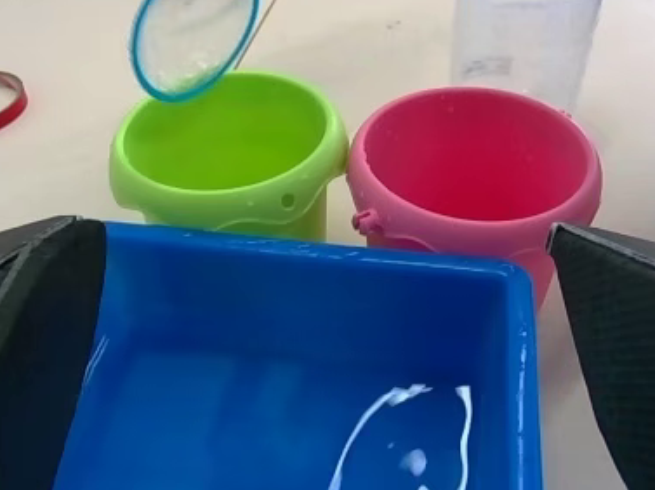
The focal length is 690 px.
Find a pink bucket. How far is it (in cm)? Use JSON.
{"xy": [459, 169], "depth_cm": 33.0}
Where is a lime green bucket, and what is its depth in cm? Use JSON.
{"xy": [212, 155], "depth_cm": 34.5}
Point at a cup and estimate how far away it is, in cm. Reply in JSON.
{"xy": [509, 52], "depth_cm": 38.8}
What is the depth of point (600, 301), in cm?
8.4
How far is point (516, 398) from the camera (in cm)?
20.1
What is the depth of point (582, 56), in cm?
38.8
